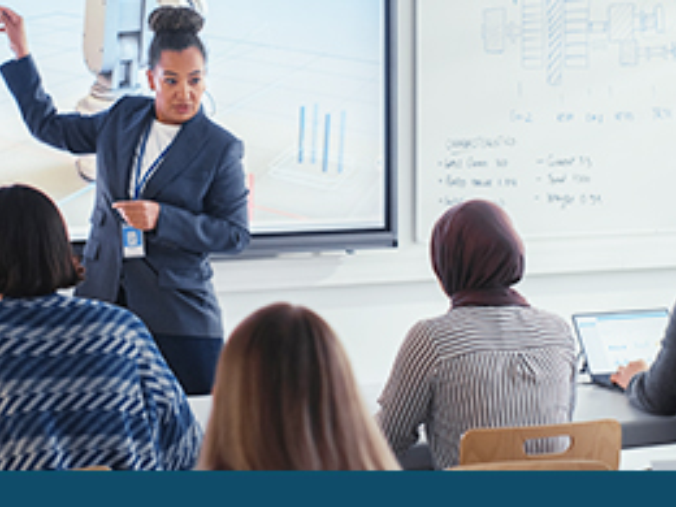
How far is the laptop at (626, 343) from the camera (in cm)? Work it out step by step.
Endpoints: (571, 321), (668, 321)
True span ~ 26.3 cm
Apparent span = 668 - 571 = 97 px
Focal length ~ 1080 px
Depth = focal length * true span / apparent span = 1080 * 26.3 / 97 = 292.8 cm
